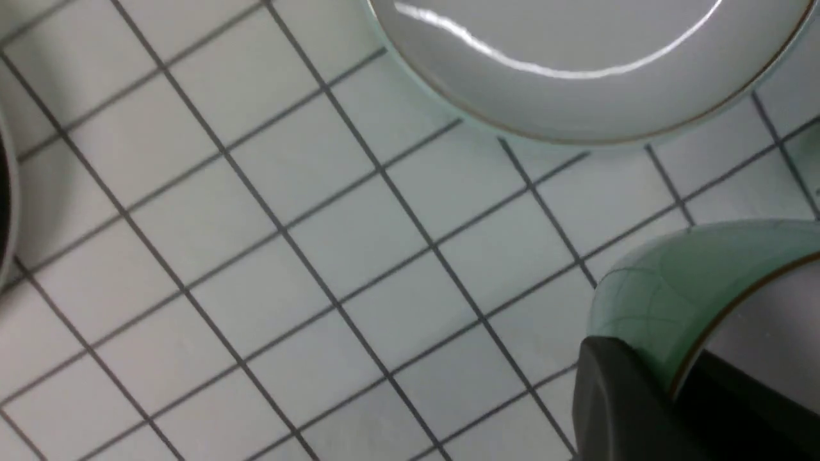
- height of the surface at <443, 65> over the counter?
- approximately 1.6 cm
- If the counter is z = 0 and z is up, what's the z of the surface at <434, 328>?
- approximately 0.0 cm
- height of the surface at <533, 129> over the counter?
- approximately 1.9 cm
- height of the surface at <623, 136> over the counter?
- approximately 1.8 cm
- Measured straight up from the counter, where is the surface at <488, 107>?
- approximately 1.8 cm
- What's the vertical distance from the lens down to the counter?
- approximately 22.9 cm
